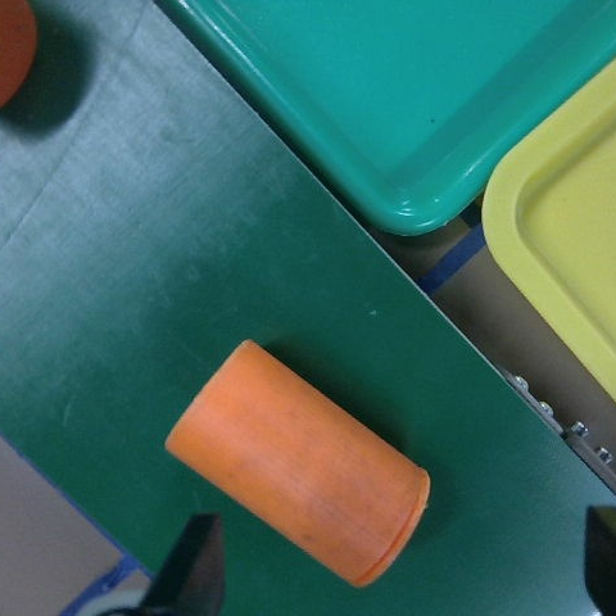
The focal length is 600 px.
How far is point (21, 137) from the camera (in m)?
0.212
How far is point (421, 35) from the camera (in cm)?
27.7
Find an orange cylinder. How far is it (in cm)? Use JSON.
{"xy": [259, 433], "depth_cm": 18.7}
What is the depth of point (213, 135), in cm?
21.3
